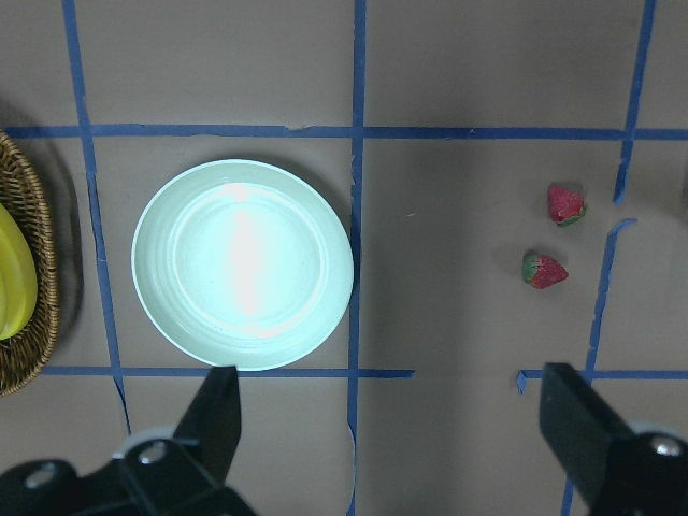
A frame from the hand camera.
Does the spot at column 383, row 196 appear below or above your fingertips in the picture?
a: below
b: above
b
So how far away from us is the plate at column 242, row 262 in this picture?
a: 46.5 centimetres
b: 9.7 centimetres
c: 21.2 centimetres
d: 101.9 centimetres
a
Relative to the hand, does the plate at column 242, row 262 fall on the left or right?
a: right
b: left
b
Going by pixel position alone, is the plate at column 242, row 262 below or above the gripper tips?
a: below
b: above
b
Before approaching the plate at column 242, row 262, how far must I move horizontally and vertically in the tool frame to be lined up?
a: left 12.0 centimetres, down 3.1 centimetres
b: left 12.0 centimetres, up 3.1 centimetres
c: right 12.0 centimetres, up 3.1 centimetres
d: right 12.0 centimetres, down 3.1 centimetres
a
